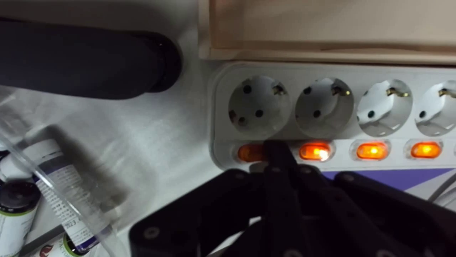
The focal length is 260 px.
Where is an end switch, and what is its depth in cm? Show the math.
Location: (248, 152)
Edge pixels: (250, 144), (251, 162)
Apparent size = sqrt((251 - 250)^2 + (162 - 144)^2) = 18 px
True size ≈ 1.2 cm
Depth = focal length * true size / apparent size = 260 * 1.2 / 18 = 17.3 cm
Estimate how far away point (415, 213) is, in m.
0.097
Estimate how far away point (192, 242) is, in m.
0.087
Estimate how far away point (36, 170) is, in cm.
16.8
